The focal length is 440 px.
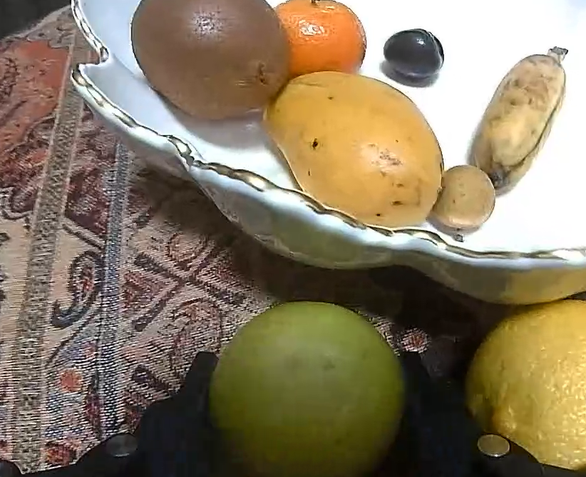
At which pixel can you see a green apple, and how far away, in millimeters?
(307, 395), 84 millimeters

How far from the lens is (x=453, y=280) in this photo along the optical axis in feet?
0.304

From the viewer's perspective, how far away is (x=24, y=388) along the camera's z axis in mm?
118

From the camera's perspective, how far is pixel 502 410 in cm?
8.0

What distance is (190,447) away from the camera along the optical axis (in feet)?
0.259

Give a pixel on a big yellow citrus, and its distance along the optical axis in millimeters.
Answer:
[564, 383], 73 millimeters

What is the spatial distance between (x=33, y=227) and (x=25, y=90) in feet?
0.372

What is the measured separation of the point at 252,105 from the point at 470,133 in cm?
9.5

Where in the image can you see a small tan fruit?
[463,198]

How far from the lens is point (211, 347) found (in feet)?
0.422

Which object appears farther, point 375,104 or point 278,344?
point 375,104

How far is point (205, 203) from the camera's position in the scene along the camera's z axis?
0.531 feet

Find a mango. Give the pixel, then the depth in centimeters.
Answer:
[357, 147], 12.1 centimeters

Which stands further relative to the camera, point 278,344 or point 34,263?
point 34,263

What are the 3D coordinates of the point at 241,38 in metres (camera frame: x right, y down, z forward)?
(-0.017, -0.065, 0.132)

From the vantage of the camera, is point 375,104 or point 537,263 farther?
point 375,104

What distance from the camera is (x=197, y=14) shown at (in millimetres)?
127

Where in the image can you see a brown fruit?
(209, 45)

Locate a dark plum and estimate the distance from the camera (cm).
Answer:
(413, 54), 17.9 cm

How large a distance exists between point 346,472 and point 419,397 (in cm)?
2.4

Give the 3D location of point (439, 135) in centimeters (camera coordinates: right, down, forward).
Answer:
(6.1, -4.4, 17.4)

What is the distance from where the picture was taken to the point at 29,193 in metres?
0.166

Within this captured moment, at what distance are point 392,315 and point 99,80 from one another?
11.3 centimetres
